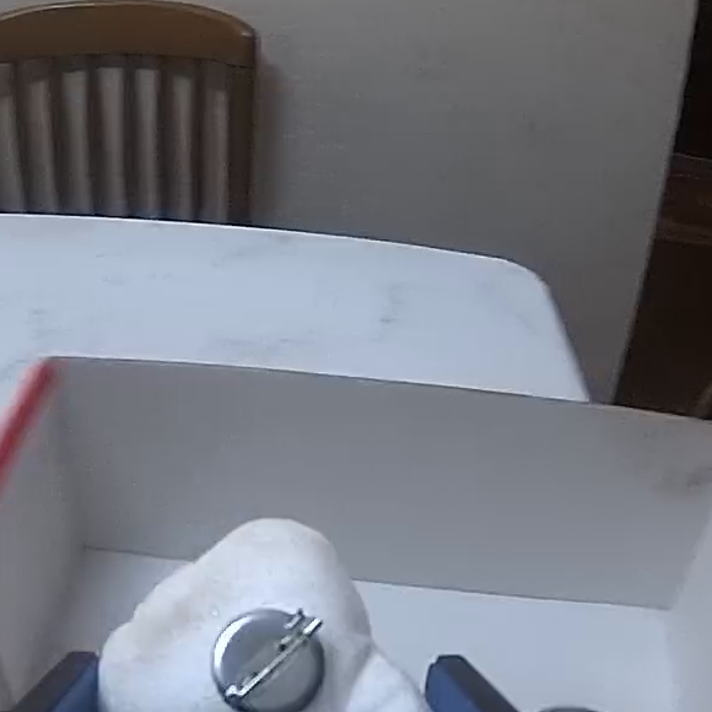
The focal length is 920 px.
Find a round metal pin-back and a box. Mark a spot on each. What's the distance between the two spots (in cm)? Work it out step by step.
Round metal pin-back: pixel (267, 664), depth ~ 13.8 cm
Box: pixel (600, 560), depth ~ 37.8 cm
Gap in the image plane ~ 14.4 cm
Depth gap = 37.8 - 13.8 = 24.0 cm
Total distance = sqrt(gap in the image plane**2 + depth gap**2) = sqrt(14.4**2 + 24.0**2) = 28.0 cm
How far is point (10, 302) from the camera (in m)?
0.594
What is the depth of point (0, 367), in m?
0.539
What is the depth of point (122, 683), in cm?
14.0
